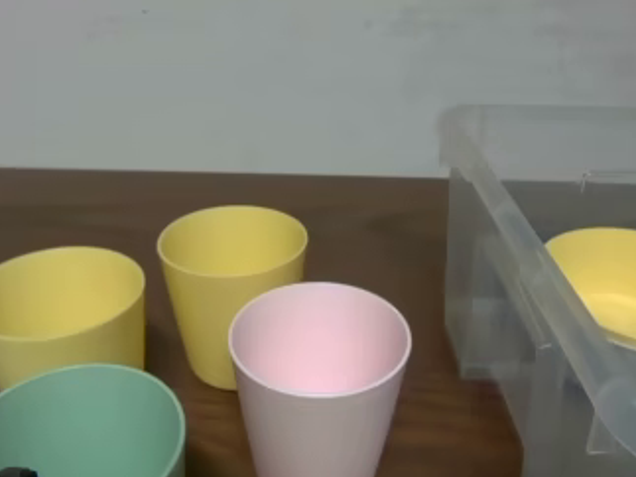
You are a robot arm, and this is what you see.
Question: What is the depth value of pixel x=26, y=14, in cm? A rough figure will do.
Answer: About 54 centimetres.

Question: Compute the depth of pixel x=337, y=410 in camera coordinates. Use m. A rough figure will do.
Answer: About 0.24 metres.

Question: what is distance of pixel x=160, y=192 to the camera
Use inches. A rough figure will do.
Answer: About 22 inches.

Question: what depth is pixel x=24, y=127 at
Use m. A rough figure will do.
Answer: About 0.59 metres.

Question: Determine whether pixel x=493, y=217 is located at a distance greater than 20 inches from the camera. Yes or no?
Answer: No.

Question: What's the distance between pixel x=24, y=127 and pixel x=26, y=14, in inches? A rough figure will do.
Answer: About 4 inches.

